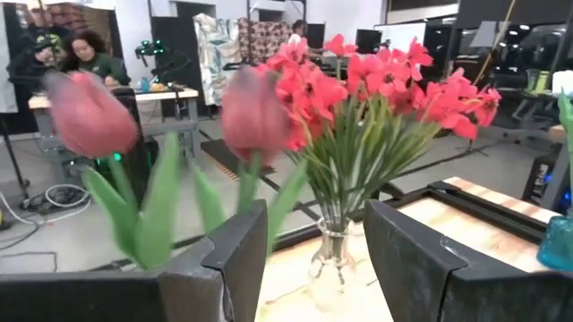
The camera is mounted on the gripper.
Q1. Pushing the blue vase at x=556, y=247 from its left side in the image, would it travel toward the middle or the edge of the photo?
Options: the middle | the edge
A1. the edge

Q2. Is the pixel column number of the blue vase lower than that of the image's centre column?
Options: no | yes
A2. no

